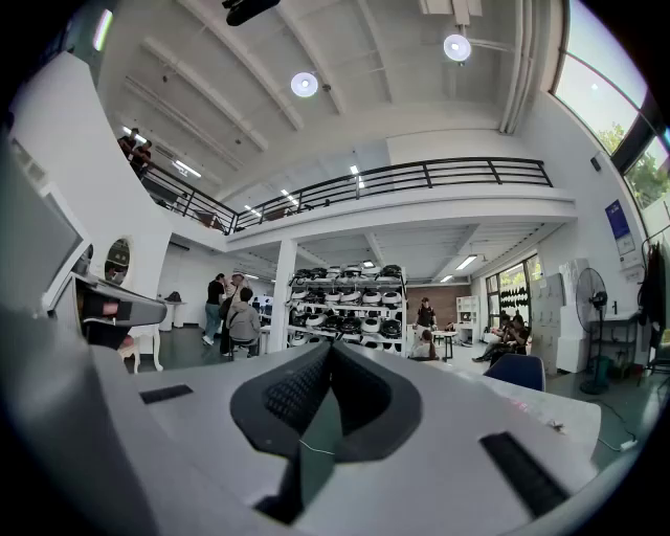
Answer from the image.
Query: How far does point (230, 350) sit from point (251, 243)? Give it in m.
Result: It's about 2.48 meters.
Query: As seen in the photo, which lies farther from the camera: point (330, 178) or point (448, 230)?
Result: Point (330, 178) is the farther one.
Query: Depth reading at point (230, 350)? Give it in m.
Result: Point (230, 350) sits about 2.26 meters away.
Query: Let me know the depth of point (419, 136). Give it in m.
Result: 2.90 meters, roughly.
